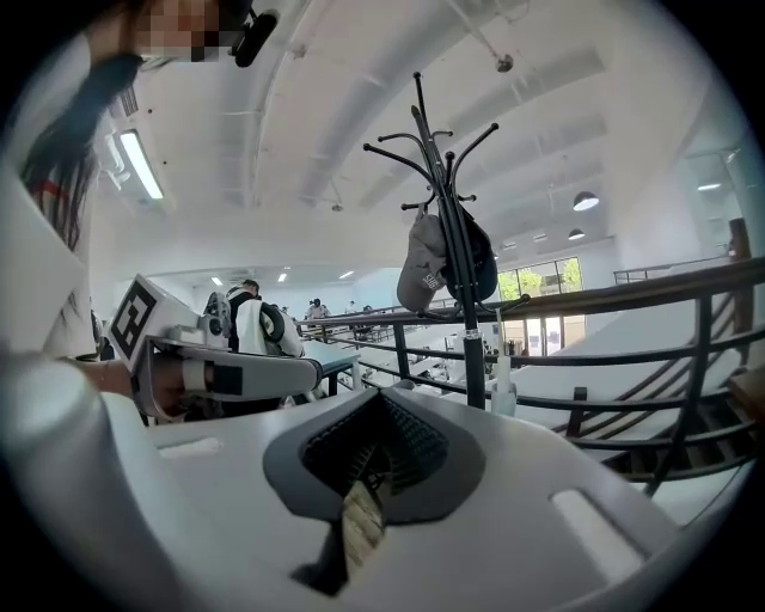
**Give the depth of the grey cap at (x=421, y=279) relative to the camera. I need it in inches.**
~18.0 inches

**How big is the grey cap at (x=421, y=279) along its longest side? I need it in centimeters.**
~26.7 centimeters

